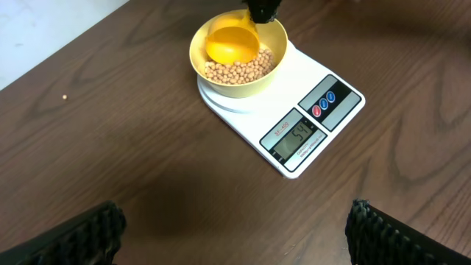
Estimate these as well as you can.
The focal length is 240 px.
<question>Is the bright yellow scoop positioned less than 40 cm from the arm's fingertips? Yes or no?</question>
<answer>Yes</answer>
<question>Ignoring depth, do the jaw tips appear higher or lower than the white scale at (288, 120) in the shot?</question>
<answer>Lower</answer>
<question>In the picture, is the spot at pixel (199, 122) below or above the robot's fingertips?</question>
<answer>Above</answer>
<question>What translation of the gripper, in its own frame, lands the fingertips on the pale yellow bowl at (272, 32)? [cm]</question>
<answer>4.6 to the right; 5.3 up; 26.0 forward</answer>
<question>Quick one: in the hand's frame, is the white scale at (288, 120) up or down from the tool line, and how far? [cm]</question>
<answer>4.7 down</answer>
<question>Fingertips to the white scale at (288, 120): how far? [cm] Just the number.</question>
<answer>22.4</answer>
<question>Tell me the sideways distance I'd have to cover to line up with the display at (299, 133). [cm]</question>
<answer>7.8 to the right</answer>
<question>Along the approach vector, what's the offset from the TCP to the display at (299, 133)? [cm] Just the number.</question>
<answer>19.6</answer>
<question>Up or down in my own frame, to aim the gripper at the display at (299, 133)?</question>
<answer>down</answer>
